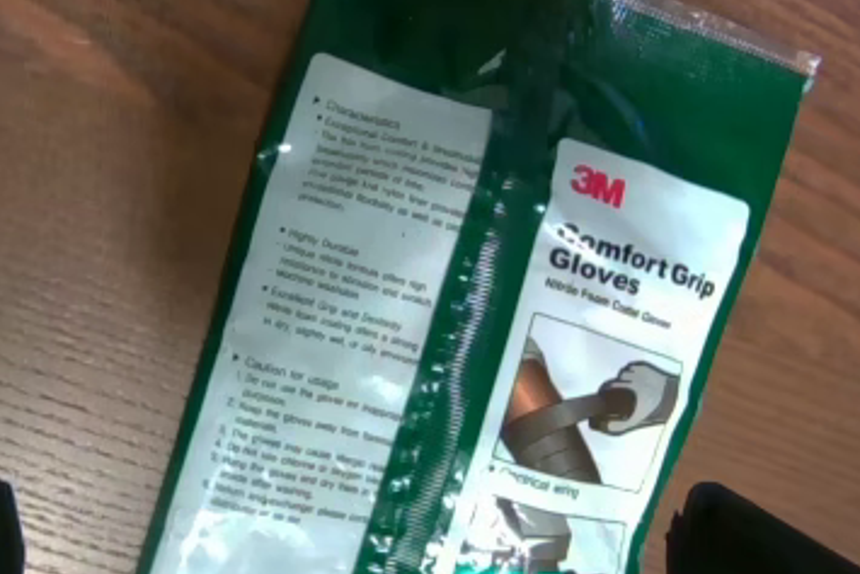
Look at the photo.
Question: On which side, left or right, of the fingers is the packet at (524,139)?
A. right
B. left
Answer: A

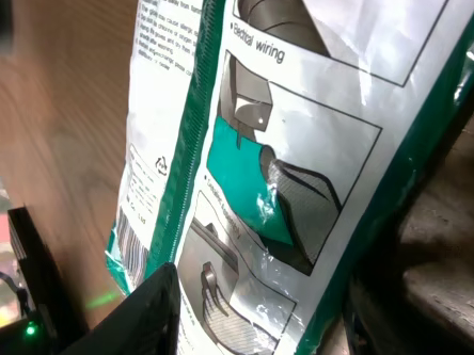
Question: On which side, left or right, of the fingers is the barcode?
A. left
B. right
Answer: A

